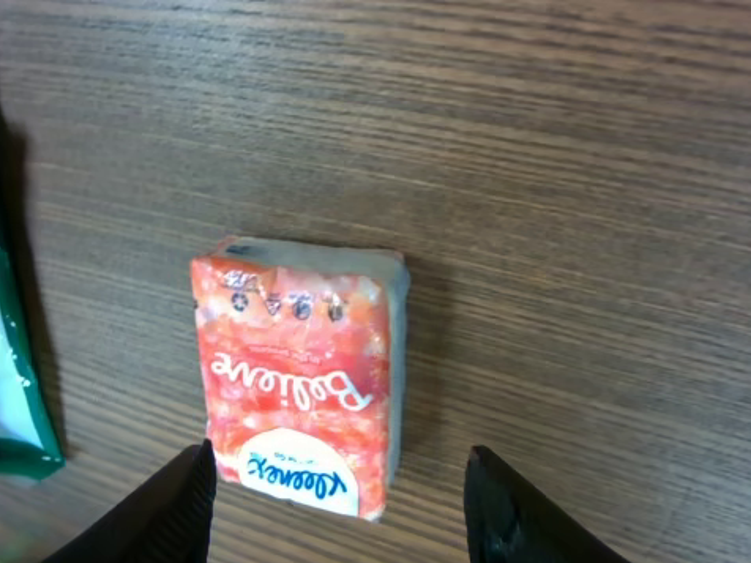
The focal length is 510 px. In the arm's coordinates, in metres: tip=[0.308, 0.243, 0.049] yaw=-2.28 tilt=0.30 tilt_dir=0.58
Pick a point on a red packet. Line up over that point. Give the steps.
Red packet: pixel (300, 302)
Going straight down, the gripper lands at: (378, 381)
Error right in the image ≈ -0.020 m
Error up in the image ≈ 0.020 m
Image right, in the arm's axes = (cos(yaw), sin(yaw)) = (cos(-2.28), sin(-2.28)) = (-0.651, -0.759)
Image up, in the arm's axes = (-sin(yaw), cos(yaw)) = (0.759, -0.651)
Move = error right × image right + error up × image up = -0.020 × (-0.651, -0.759) + 0.020 × (0.759, -0.651) = (0.028, 0.002) m
Target = tip + move = (0.308, 0.243) + (0.028, 0.002) = (0.336, 0.245) m
Length of the move = √(0.028² + 0.002²) = 0.028 m
Already lined up (within 0.02 m)? 0.028 ≥ 0.02, so no
